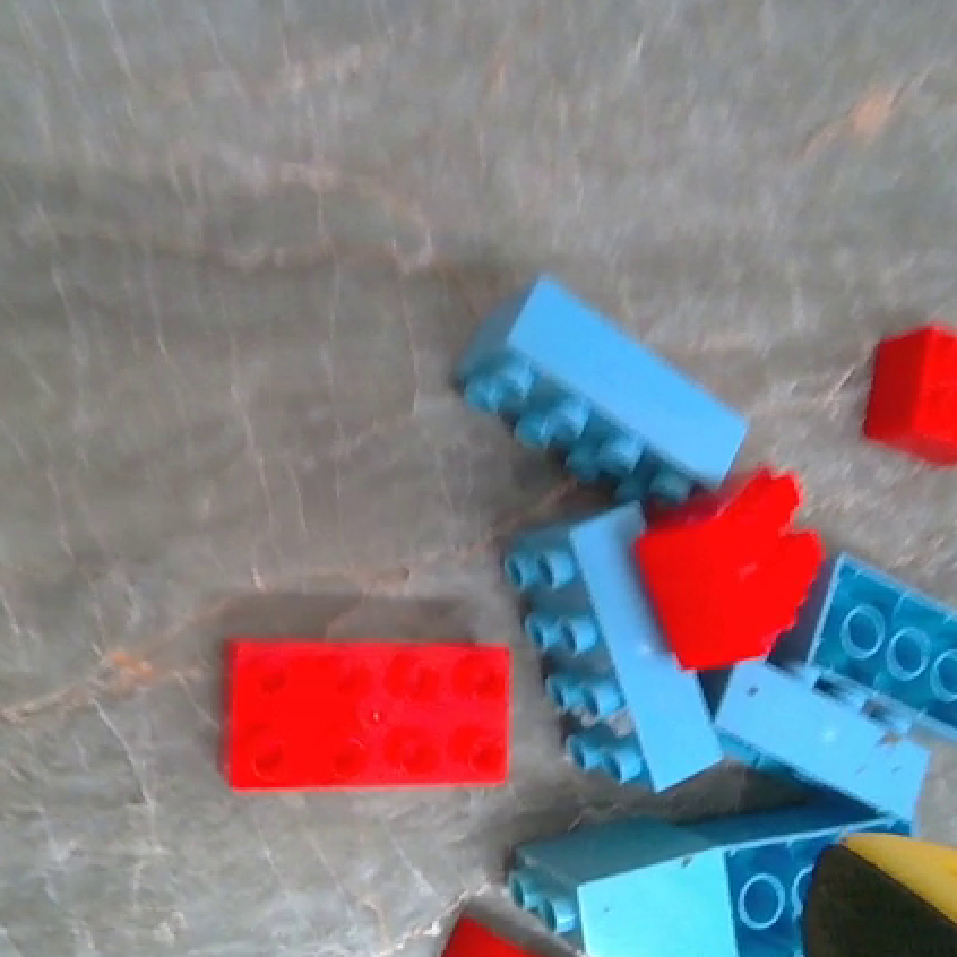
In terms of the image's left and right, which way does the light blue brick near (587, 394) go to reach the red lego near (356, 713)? Left
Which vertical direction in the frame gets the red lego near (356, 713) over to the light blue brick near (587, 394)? Up
